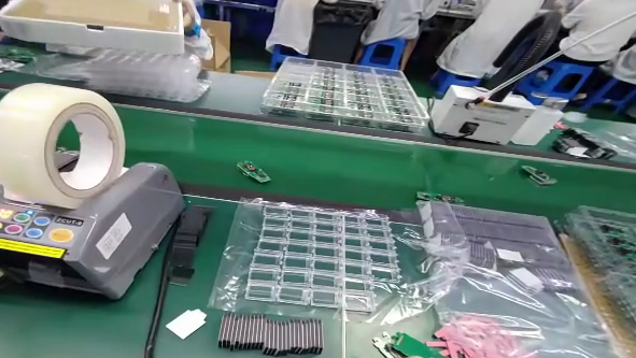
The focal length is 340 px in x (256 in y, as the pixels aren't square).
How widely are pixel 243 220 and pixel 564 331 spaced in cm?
40.1

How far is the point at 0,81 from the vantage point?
0.750 meters

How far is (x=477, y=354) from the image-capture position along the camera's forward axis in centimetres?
33.0

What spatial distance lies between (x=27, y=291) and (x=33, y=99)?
0.263 m

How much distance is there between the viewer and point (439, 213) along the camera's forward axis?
50.2 centimetres

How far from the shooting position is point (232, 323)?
0.290m

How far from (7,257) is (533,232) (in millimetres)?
613

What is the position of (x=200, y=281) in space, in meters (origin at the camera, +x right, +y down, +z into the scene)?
(-0.133, 0.151, 0.346)

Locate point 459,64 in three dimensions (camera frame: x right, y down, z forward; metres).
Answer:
(1.154, -1.230, 3.439)

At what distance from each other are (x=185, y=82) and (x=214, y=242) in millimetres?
602

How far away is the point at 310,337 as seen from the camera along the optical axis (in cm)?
29.4

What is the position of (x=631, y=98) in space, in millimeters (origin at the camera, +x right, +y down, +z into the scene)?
(3109, -994, 4250)

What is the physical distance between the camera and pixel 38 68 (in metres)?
0.810

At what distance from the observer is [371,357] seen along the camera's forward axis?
0.303 meters

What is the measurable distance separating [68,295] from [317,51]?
3439 millimetres

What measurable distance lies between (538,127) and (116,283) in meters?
0.908

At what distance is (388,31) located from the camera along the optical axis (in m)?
3.411

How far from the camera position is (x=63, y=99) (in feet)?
0.745
